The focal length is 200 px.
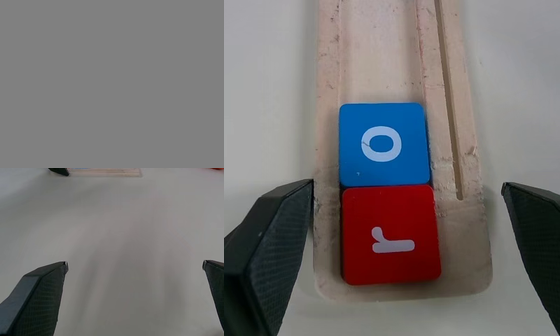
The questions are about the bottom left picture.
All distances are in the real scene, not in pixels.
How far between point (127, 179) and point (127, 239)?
0.17 metres

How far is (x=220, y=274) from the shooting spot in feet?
0.28

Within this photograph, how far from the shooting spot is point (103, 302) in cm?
18.9

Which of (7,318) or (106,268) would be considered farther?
(106,268)

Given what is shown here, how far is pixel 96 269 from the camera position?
21.9 cm

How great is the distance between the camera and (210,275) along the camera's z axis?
0.09m

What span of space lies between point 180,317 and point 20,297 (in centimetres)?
14.7

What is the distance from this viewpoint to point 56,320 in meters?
0.09

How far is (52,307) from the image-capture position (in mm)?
84

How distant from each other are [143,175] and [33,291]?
369mm

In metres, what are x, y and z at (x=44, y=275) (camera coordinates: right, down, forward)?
(-0.025, 0.009, 0.078)

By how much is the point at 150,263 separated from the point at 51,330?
0.16 metres

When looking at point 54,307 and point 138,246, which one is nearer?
point 54,307

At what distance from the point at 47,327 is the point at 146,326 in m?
0.11

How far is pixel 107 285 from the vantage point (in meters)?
0.20

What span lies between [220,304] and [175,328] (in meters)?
0.09

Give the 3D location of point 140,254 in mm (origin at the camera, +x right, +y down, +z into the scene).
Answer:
(33, 3, 234)

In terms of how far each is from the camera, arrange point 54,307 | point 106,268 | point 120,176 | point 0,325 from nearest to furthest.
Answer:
point 0,325 < point 54,307 < point 106,268 < point 120,176

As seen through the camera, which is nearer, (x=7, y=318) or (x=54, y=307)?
(x=7, y=318)

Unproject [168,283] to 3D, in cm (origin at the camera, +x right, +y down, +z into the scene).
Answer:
(5.8, 3.2, 20.2)

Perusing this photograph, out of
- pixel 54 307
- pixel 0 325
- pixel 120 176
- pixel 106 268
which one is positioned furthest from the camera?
pixel 120 176

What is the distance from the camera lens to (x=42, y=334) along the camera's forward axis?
2.89 inches

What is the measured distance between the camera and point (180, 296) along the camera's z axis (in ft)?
0.62
